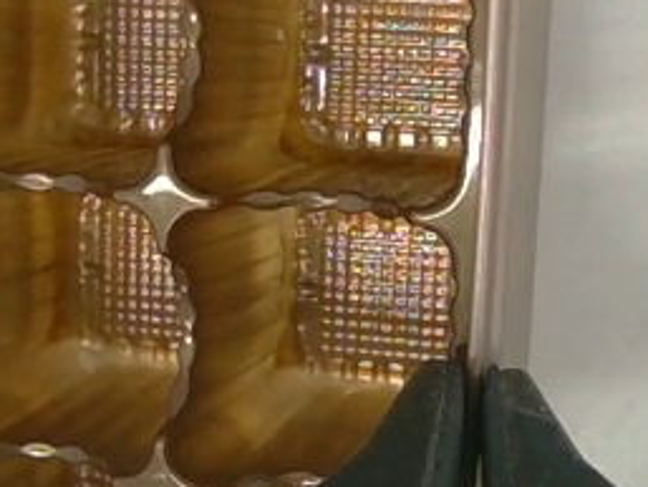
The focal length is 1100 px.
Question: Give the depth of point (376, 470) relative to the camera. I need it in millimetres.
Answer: 102mm

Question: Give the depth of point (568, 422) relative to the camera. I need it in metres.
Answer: 0.194m

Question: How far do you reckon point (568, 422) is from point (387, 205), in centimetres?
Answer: 5.6cm

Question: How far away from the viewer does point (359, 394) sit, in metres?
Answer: 0.179m

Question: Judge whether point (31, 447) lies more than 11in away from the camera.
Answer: no

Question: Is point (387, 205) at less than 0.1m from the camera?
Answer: no

